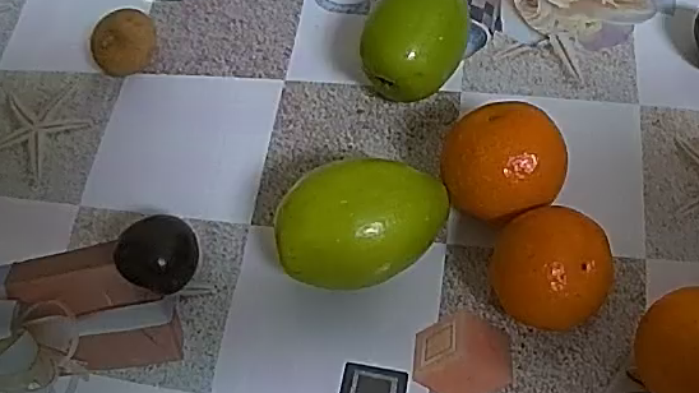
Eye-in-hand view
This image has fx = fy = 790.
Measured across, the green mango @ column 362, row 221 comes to 5.2 cm.
